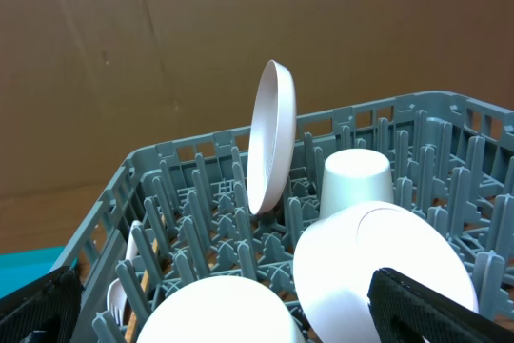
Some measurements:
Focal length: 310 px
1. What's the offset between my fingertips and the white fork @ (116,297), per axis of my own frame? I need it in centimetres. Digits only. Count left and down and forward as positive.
(11.4, 18.3, 16.4)
